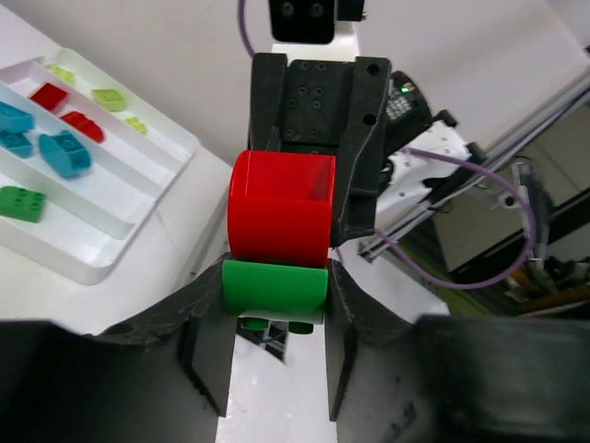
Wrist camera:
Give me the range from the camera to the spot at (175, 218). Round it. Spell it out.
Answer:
Fifty-seven centimetres
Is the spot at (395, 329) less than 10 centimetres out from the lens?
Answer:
Yes
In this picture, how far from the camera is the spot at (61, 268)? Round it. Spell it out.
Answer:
Forty centimetres
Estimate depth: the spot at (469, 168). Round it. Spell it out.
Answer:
Forty-seven centimetres
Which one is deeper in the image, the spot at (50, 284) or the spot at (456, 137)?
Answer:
The spot at (456, 137)
